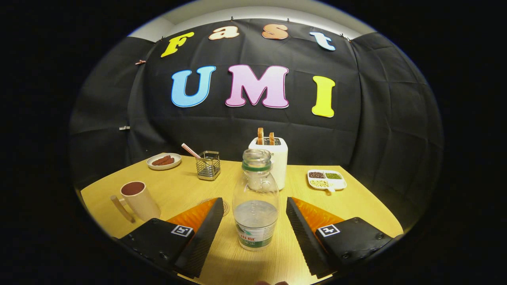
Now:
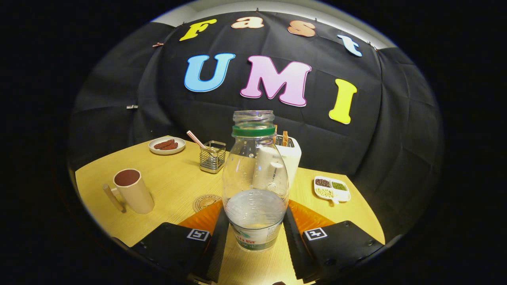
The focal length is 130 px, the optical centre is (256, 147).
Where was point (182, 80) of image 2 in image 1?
[169, 97]
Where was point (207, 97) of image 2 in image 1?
[195, 112]
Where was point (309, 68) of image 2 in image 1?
[286, 70]
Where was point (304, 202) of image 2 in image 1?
[301, 195]
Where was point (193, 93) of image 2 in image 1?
[181, 109]
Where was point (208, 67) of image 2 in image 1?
[192, 82]
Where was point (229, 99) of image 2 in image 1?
[217, 111]
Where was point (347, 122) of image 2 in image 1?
[331, 115]
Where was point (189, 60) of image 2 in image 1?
[173, 76]
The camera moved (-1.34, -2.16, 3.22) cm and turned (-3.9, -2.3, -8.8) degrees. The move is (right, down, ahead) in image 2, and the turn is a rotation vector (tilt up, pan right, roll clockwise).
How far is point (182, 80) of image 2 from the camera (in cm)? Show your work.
Match in image 1: (169, 97)
Lens distortion: too large to triangulate
Depth by eye ≈ 64.5 cm
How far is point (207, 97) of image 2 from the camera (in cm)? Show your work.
Match in image 1: (195, 112)
Lens distortion: too large to triangulate
Depth by eye ≈ 65.5 cm
